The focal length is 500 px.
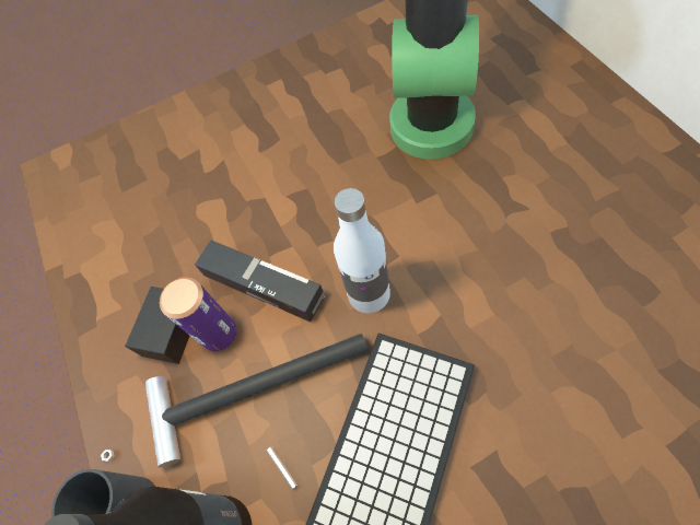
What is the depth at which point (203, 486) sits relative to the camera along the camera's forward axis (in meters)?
0.610

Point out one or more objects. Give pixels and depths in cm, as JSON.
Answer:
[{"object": "hammer", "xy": [233, 393], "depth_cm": 63.4}, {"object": "can", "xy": [198, 314], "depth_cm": 58.6}, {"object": "box", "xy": [156, 333], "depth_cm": 66.0}]

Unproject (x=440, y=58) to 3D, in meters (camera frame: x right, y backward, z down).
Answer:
(0.119, -0.654, -0.269)

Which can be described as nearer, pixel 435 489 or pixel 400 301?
pixel 435 489

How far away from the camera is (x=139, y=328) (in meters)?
0.666

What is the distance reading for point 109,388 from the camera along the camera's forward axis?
26.88 inches

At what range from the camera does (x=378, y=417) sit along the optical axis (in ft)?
1.999

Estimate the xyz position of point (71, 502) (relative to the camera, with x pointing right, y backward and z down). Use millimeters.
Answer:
(-304, -543, 263)

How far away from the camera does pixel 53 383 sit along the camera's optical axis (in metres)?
1.714

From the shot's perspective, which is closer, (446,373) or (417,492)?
(417,492)

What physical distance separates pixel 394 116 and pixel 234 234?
1.042 ft

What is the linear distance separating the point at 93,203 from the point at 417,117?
55.5 cm

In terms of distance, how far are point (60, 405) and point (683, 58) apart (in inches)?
75.02

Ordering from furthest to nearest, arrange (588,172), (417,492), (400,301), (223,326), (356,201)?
(588,172), (400,301), (223,326), (417,492), (356,201)

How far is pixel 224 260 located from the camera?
0.710 m

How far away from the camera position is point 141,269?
766mm

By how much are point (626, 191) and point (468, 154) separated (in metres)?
0.235

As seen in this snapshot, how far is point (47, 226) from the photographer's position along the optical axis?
82.7 centimetres
